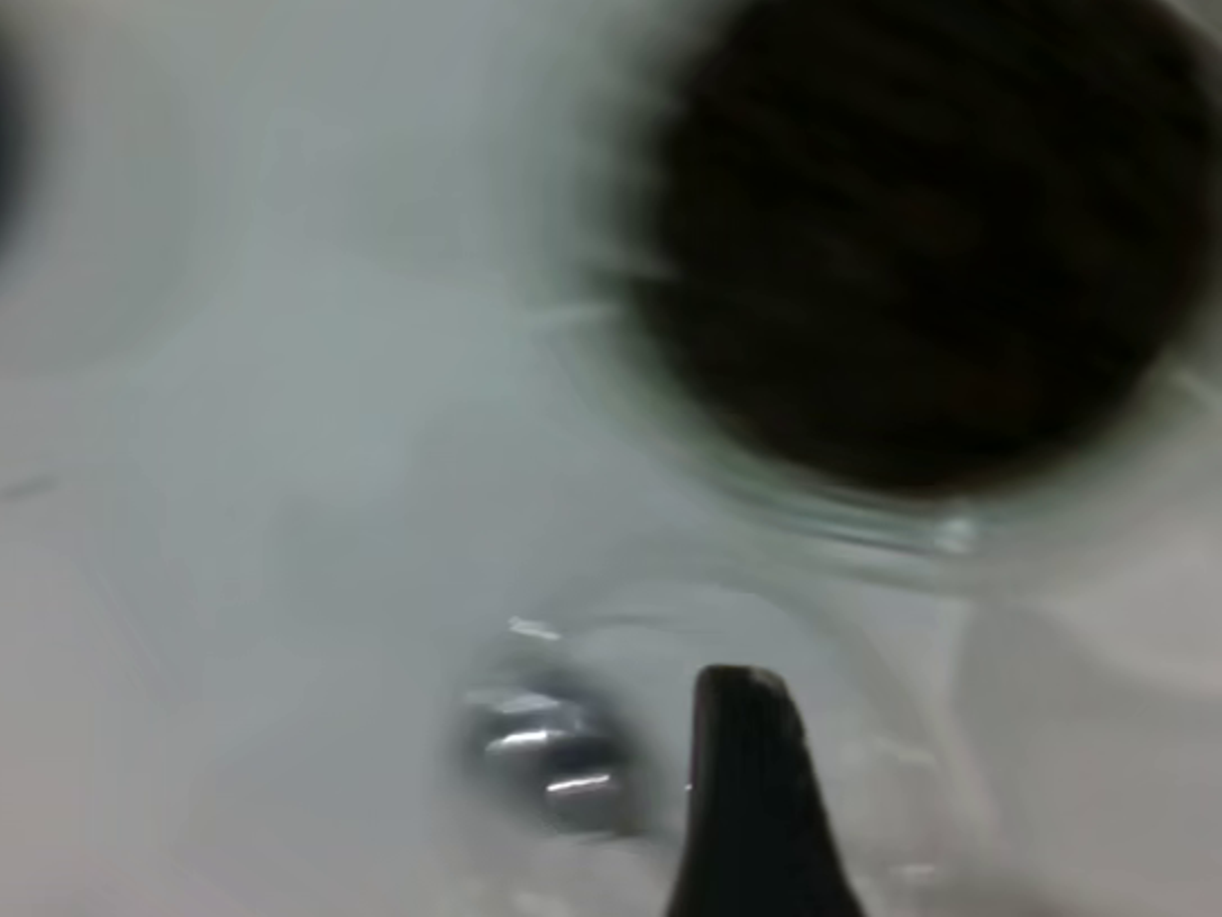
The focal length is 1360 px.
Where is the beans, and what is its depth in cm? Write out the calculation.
Location: (933, 201)
Edges: (709, 41), (1147, 370)
Apparent size = √((1147 − 709)² + (370 − 41)²) = 548 px
Actual size ≈ 9.3 cm
Depth = focal length × actual size / apparent size = 1360 × 9.3 / 548 = 23.1 cm
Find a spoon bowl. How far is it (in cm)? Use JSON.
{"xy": [537, 751], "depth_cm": 25.3}
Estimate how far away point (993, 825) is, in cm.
22.3
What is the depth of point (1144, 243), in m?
0.216
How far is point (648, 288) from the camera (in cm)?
25.0
